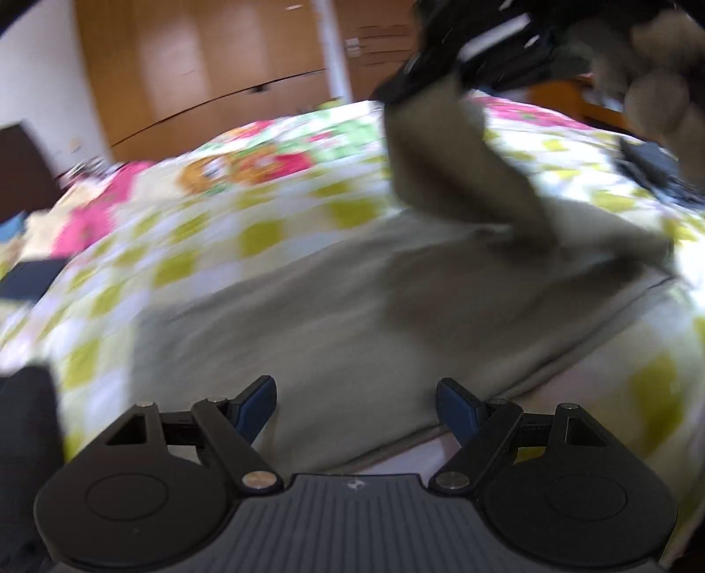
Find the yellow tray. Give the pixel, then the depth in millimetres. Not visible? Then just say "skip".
skip
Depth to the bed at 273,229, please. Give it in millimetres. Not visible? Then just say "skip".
362
